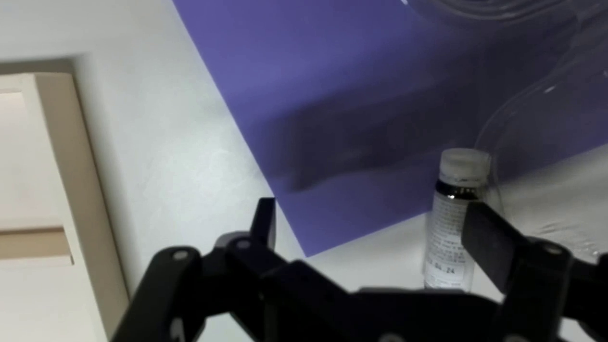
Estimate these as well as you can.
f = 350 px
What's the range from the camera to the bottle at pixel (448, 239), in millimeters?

~183 mm.

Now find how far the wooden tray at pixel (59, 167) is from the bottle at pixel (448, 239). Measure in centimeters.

~19.5 cm.

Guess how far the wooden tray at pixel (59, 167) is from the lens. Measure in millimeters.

~168 mm.

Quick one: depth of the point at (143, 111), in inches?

~7.3 in.

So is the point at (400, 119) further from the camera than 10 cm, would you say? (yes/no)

Yes.

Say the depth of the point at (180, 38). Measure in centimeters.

~17.5 cm.

